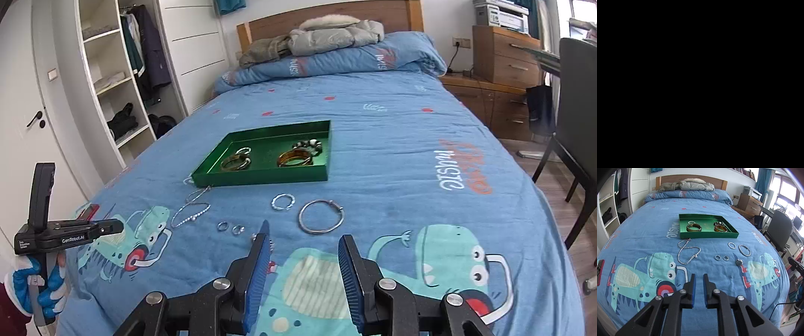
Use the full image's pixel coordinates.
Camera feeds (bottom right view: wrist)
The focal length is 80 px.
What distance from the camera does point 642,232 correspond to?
0.338 m

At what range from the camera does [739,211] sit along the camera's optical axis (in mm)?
1398

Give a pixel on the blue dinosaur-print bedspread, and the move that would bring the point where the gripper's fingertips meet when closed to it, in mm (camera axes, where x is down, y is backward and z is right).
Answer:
(636, 232), offset (-162, -203, -362)

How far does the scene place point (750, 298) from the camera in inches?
7.92

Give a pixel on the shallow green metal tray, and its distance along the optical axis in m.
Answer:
(708, 235), 0.344 m

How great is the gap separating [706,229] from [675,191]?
113.0 cm

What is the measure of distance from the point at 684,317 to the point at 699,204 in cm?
99.1

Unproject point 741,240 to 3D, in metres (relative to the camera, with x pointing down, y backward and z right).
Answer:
(-0.081, -0.394, 0.236)

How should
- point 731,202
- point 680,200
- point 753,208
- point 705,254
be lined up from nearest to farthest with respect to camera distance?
point 705,254
point 680,200
point 731,202
point 753,208

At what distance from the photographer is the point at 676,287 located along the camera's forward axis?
0.208 metres

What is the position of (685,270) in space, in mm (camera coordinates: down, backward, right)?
(47, -246, -44)

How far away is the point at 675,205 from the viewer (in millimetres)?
679

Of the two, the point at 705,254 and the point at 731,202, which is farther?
the point at 731,202

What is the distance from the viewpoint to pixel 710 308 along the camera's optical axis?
0.068 meters

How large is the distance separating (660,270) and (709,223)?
0.377 m

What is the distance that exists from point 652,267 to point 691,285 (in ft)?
0.673

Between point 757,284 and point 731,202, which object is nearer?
point 757,284

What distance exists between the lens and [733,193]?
4.562 ft

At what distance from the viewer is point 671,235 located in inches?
13.15
